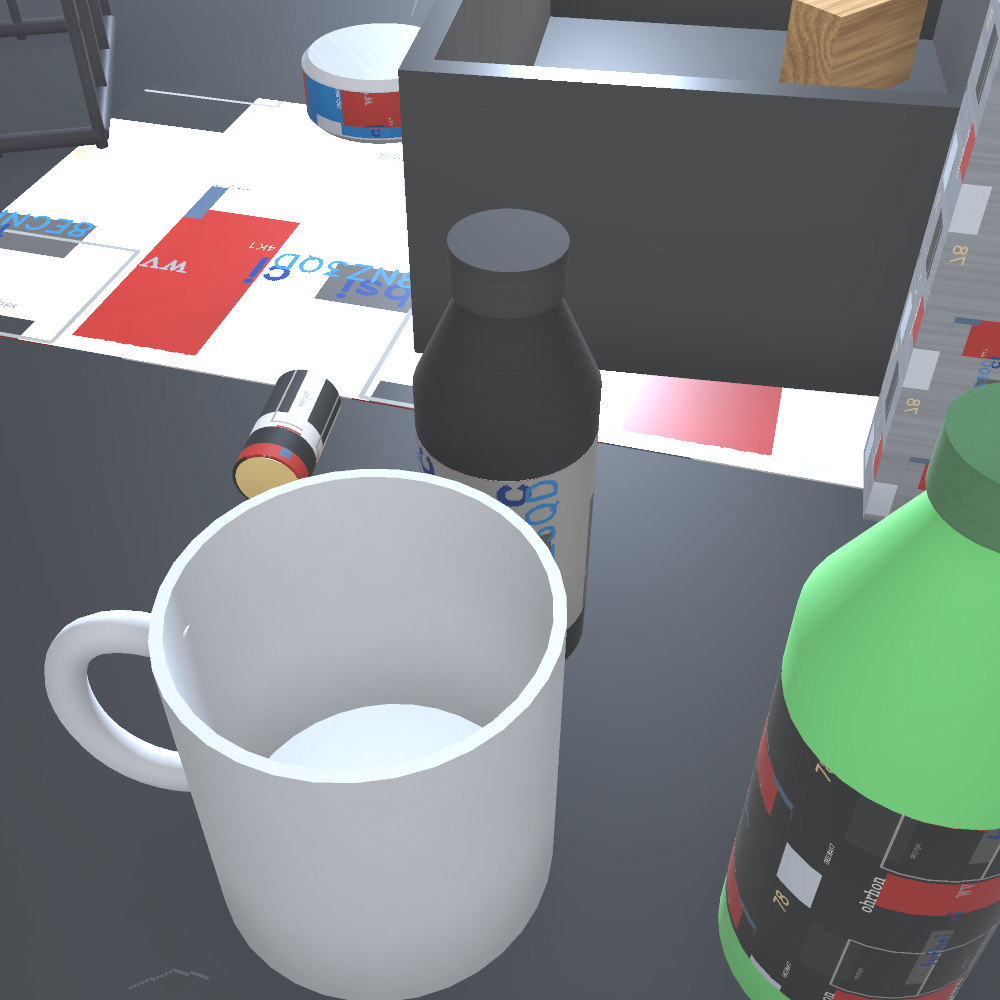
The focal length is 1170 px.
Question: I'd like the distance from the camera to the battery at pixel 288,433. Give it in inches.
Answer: Approximately 16.2 inches.

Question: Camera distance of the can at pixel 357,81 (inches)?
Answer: 23.7 inches from the camera.

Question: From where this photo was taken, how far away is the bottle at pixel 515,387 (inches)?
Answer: That's 11.5 inches.

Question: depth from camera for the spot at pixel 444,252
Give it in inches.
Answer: Close to 17.8 inches.

